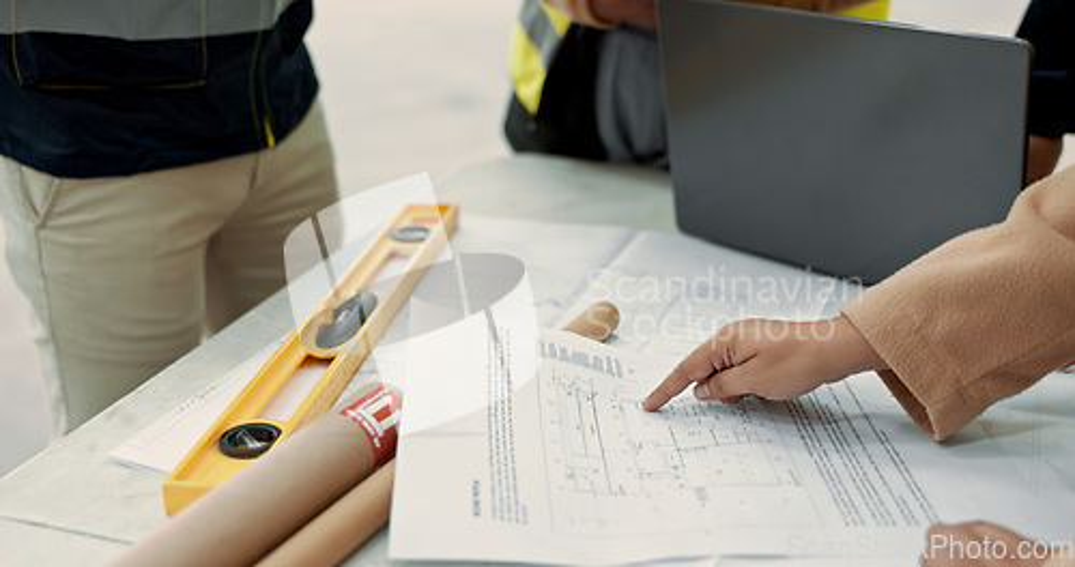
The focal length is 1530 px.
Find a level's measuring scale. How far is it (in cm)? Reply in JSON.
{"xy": [314, 344], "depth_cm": 134.9}
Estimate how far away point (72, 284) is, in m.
1.603
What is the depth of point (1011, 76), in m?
1.303
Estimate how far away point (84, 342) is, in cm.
162.7
